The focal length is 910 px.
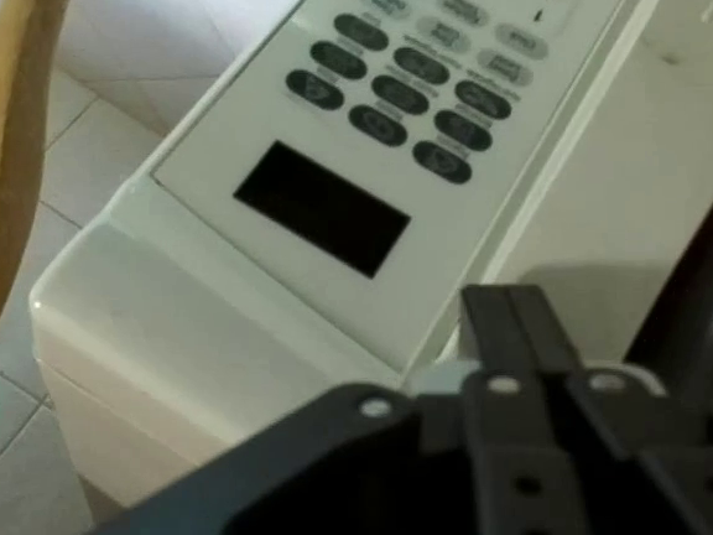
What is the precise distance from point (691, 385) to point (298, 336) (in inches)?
3.38

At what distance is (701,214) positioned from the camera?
0.206 m

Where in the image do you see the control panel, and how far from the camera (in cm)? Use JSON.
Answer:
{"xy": [420, 72], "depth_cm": 22.9}

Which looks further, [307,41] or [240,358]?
[307,41]

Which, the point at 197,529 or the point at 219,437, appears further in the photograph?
the point at 219,437

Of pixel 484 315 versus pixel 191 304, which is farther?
pixel 191 304

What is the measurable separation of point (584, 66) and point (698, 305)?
0.071 m

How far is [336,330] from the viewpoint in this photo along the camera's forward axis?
19.2 cm

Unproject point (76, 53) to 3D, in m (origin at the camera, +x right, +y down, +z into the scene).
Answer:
(-0.194, -0.148, 0.620)

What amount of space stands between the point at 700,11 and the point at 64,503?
1.416ft

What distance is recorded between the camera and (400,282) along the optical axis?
200mm

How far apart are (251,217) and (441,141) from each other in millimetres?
51

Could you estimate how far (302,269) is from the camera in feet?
0.649

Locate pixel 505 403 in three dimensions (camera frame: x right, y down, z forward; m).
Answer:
(0.020, 0.018, 0.122)

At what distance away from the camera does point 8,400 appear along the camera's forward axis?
21.06 inches

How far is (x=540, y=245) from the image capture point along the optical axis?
19.5 cm

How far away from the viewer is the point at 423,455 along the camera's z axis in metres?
0.122

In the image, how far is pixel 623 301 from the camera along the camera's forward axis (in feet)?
0.636
